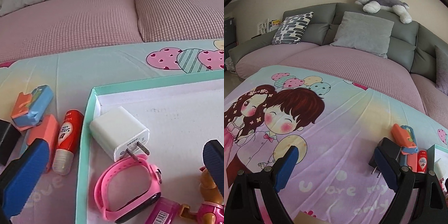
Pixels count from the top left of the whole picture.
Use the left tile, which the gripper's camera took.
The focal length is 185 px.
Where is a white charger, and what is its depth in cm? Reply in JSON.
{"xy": [118, 132], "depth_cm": 16.3}
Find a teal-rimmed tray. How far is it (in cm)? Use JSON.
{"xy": [181, 78], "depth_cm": 20.9}
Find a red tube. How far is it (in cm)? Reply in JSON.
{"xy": [68, 141], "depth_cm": 17.8}
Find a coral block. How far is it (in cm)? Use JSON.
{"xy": [46, 132], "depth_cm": 18.8}
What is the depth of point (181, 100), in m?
0.213
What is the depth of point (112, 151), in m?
0.153
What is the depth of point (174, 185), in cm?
14.5
